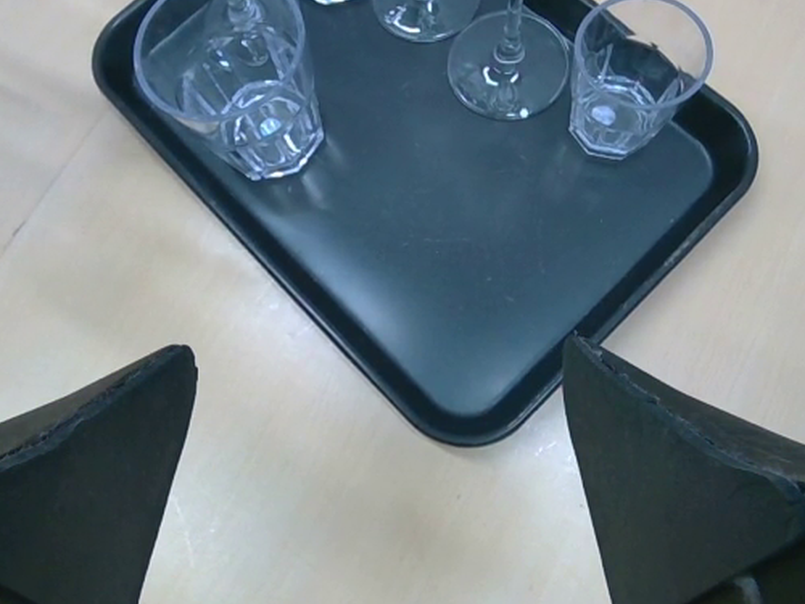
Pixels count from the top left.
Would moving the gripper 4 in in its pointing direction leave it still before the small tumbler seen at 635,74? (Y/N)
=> Y
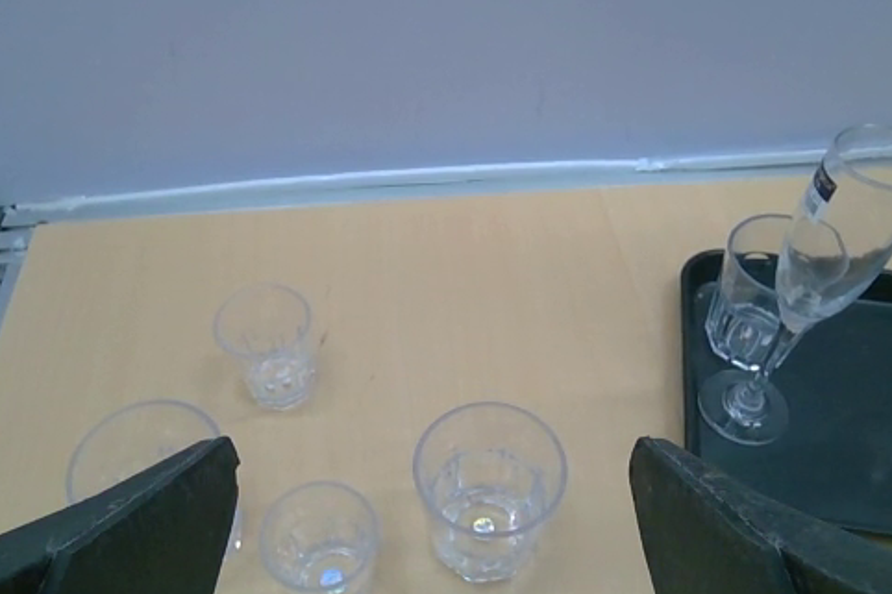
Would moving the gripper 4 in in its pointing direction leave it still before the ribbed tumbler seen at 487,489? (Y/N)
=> Y
